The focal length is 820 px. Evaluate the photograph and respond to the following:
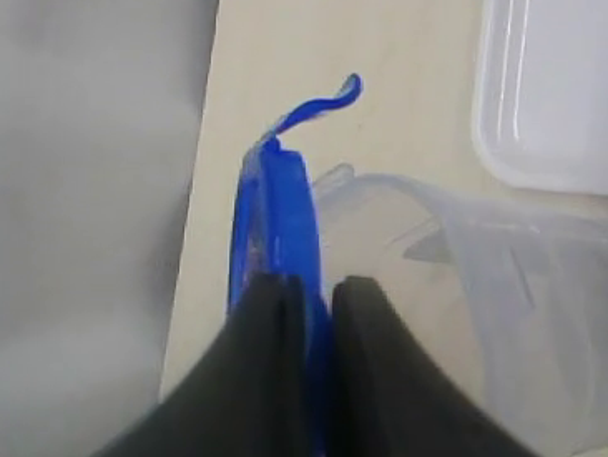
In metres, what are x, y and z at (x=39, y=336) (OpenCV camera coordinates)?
(-0.166, 0.067, 0.530)

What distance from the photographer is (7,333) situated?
1.695 feet

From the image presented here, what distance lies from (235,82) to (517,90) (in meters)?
0.229

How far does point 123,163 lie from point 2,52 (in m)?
0.104

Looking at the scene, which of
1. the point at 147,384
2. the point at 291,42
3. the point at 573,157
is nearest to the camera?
the point at 573,157

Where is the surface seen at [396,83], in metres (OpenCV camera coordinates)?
(0.048, -0.076, 0.423)

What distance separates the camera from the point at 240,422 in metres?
0.080

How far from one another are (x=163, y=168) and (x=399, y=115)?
0.678 feet

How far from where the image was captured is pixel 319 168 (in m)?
0.467

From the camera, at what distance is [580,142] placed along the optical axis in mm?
335

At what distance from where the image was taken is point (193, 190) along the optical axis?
1.870ft

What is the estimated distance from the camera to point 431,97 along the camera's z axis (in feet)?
1.322

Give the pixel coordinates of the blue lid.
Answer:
[279,211]

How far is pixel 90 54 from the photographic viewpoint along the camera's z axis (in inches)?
20.42

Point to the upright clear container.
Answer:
(580, 328)

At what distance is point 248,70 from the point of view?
0.526 metres

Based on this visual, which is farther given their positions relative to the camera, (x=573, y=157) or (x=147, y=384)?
(x=147, y=384)

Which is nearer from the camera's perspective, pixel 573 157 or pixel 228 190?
pixel 573 157

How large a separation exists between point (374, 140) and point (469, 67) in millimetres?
70
